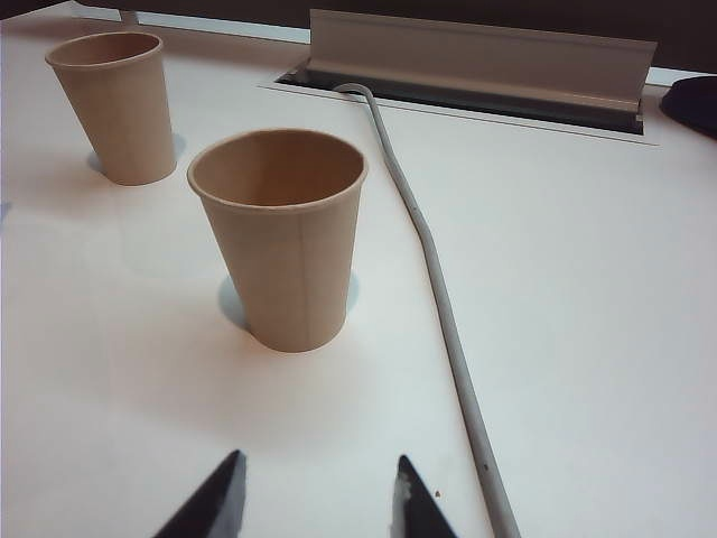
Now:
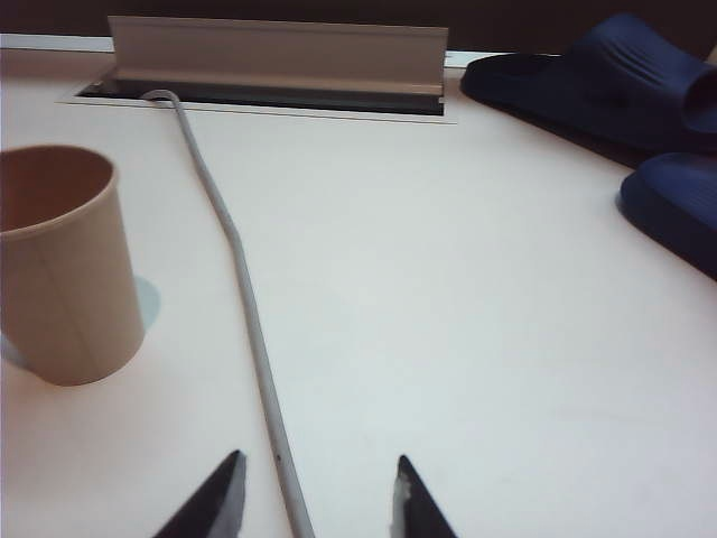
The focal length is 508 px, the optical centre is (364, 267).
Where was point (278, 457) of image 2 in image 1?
[484, 466]
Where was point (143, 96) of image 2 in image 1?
[337, 89]
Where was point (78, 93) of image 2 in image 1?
[277, 80]
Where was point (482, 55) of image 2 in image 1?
[689, 74]
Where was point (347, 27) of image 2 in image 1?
[546, 34]
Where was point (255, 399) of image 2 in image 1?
[453, 401]
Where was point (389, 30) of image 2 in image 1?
[591, 40]
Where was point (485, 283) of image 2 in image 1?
[702, 325]
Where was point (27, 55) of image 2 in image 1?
[230, 40]
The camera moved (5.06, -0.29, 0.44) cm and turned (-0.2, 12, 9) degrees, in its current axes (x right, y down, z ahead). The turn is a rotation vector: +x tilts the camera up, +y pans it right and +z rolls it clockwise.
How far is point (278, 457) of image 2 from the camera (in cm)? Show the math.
Match in image 1: (484, 466)
Lens distortion: small
Without the rotation = (484, 466) rotated by (0.2, -12, -9) degrees = (404, 445)
Disparity in x = 404 - 278 = 126 px
Pixels from centre = 404 - 364 = 40 px
Depth = (focal length * move right - pixels from centre * move ahead) / disparity = (508 * 5.06 - 40 * 0.44) / 126 = (2570.48 - 17.6) / 126 = 2552.88 / 126 = 20.3 cm
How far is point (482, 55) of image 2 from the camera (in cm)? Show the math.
Match in image 1: (689, 74)
Lens distortion: small
Without the rotation = (689, 74) rotated by (0.2, -12, -9) degrees = (526, 54)
Disparity in x = 526 - 482 = 44 px
Pixels from centre = 526 - 364 = 162 px
Depth = (focal length * move right - pixels from centre * move ahead) / disparity = (508 * 5.06 - 162 * 0.44) / 44 = (2570.48 - 71.28) / 44 = 2499.2 / 44 = 56.8 cm
